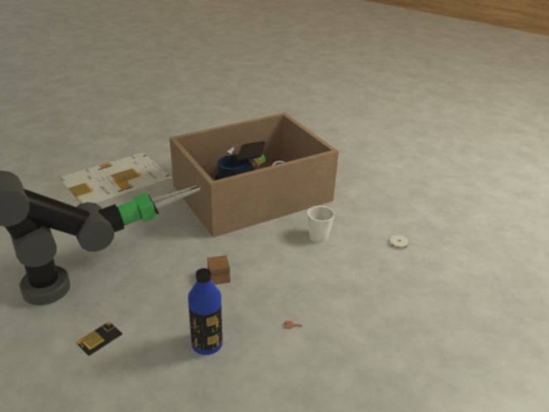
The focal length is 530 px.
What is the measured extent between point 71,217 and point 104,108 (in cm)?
107.7

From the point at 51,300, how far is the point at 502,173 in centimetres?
143.5

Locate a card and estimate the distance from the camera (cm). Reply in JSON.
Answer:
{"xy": [99, 338], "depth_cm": 114.4}

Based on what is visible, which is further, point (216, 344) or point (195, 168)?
point (195, 168)

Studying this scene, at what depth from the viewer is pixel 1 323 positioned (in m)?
1.17

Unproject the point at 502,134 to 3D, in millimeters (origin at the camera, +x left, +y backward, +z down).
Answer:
(-859, -2050, -269)

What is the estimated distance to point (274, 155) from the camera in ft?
5.91

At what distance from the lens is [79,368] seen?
1.08 meters

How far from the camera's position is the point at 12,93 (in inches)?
88.47

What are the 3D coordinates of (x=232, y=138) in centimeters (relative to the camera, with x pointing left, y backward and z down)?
(13.3, -167.7, -21.2)

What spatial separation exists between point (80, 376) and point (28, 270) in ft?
0.95

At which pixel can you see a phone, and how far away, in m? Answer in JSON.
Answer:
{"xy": [251, 150], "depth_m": 1.590}

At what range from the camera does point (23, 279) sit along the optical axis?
1238 millimetres

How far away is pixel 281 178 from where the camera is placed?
58.10 inches

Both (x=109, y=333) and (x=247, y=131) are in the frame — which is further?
(x=247, y=131)

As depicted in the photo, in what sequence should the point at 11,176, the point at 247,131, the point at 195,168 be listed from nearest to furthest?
the point at 11,176 < the point at 195,168 < the point at 247,131

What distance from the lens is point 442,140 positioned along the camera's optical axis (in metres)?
2.00

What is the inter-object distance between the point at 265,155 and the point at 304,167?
30.9cm

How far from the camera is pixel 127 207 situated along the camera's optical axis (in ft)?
4.16
